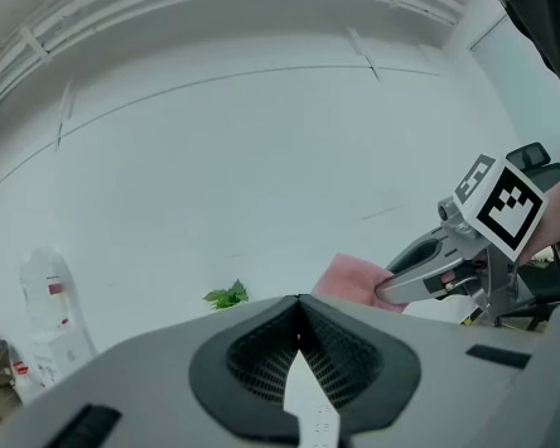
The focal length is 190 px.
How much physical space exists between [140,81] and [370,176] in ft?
5.263

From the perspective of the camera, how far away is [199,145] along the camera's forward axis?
0.937 meters

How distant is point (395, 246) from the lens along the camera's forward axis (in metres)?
0.975

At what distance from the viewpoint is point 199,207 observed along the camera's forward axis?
93.2 centimetres

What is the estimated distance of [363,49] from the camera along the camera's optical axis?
1.004 meters

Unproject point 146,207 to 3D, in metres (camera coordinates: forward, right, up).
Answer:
(0.915, -0.715, 0.076)

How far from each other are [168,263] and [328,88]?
1.353 metres

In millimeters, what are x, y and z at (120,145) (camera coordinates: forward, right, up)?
(909, -970, 447)

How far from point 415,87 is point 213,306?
6.441ft

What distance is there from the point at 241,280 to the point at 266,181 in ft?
1.698

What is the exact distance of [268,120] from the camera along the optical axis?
95.6 cm

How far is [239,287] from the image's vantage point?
93.0 cm

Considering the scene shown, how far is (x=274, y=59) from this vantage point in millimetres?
963

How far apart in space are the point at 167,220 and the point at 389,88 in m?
1.619

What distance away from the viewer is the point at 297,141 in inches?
37.83

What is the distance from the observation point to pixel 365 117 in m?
0.986

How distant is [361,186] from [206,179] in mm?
829

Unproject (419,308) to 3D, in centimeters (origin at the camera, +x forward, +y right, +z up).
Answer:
(93.8, 81.9, -52.4)
